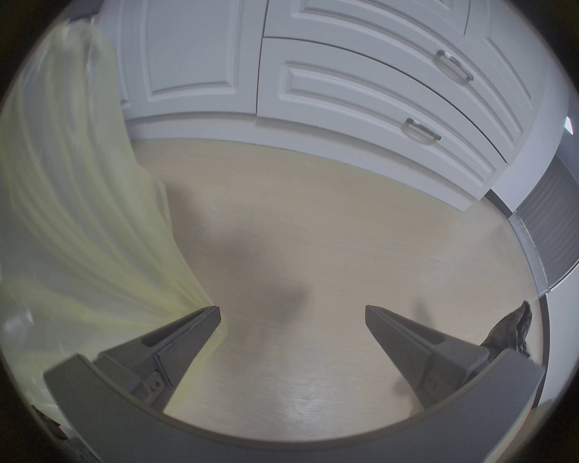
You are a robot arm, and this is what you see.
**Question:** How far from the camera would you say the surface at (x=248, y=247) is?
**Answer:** 21.6 centimeters

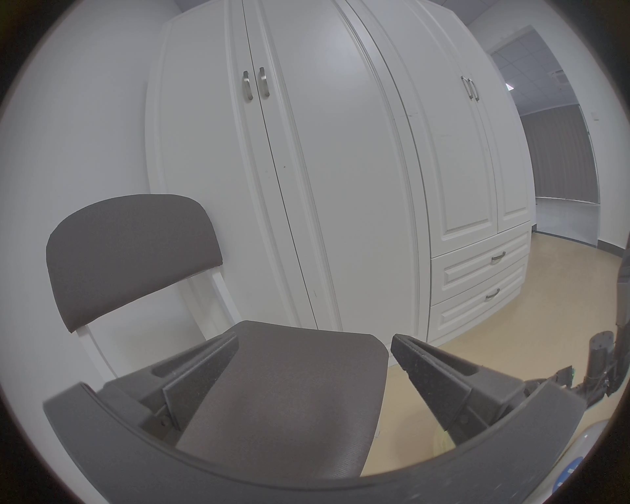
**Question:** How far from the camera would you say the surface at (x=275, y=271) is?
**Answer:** 45.0 centimeters

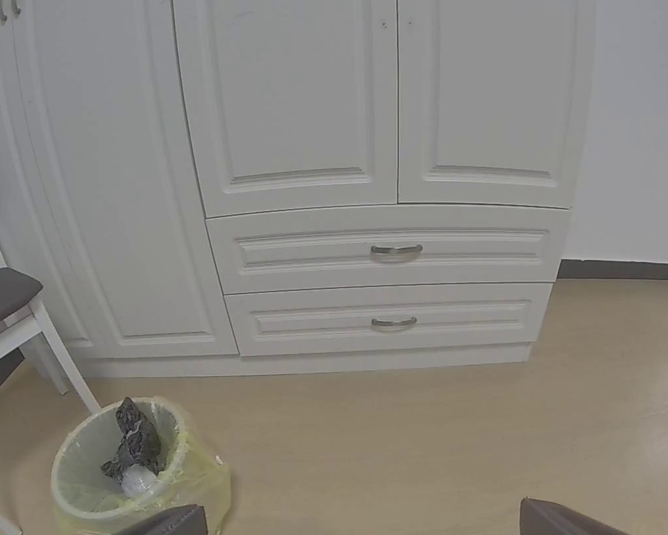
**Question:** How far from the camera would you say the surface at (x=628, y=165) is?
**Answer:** 109.3 centimeters

